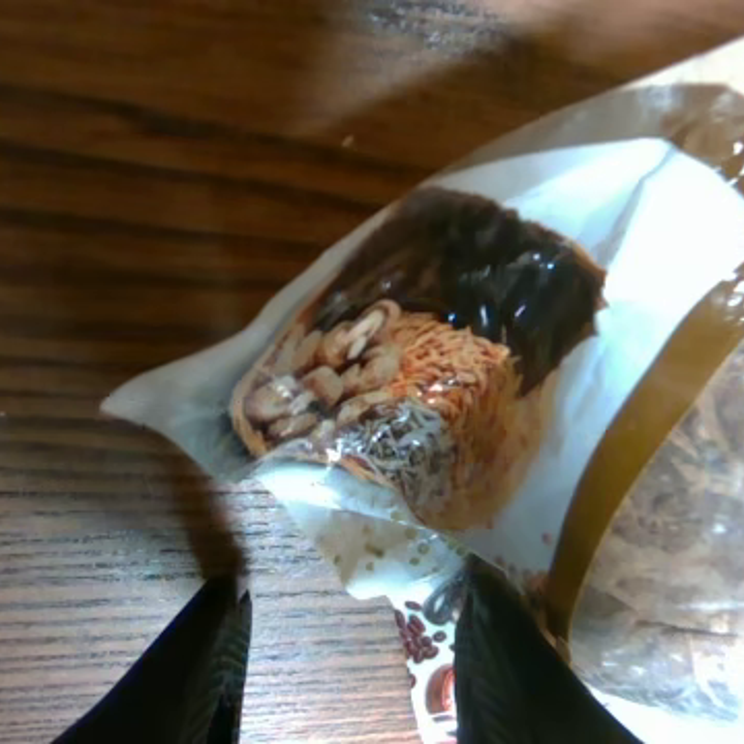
Before approaching the tan-and-brown snack pouch near (623, 375), the arm must first move 1.4 inches to the right and 1.4 inches up.
Relative to the camera, the tan-and-brown snack pouch near (623, 375) sits at a depth of 3.3 inches.
